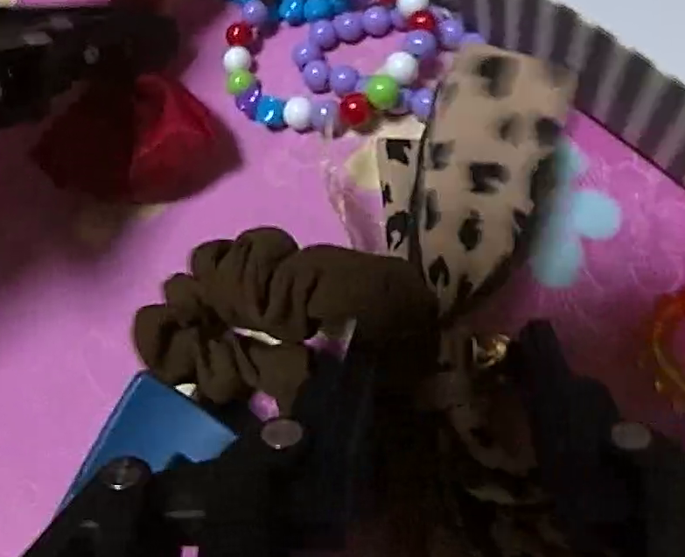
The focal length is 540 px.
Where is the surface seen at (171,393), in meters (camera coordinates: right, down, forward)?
(-0.037, 0.025, 0.111)

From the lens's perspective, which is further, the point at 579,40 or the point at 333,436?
the point at 579,40

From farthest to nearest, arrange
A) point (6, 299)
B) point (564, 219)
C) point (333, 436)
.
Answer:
point (6, 299)
point (564, 219)
point (333, 436)

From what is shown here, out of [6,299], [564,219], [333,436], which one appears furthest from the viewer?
[6,299]

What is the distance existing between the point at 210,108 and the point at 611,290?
0.441 feet

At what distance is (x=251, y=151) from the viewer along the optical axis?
0.159m

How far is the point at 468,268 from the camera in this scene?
0.378 feet

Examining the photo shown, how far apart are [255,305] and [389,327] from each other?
0.103 ft

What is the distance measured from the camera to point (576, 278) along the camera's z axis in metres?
0.128

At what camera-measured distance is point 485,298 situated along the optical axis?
126mm

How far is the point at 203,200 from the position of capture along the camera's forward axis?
0.518 feet

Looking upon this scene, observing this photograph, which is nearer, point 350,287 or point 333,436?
point 333,436

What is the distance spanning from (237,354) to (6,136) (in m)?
0.152

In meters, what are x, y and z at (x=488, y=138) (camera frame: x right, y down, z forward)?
(0.032, -0.031, 0.113)

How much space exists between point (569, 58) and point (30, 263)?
0.184 metres

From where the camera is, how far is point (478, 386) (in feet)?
0.366

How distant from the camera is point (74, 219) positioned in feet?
0.549

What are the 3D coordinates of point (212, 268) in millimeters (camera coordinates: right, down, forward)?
(-32, -2, 129)

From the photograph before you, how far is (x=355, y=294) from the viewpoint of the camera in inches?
4.50

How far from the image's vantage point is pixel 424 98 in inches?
5.69

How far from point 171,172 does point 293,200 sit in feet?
0.121

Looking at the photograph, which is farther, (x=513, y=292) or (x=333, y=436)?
(x=513, y=292)

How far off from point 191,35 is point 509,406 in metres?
0.165
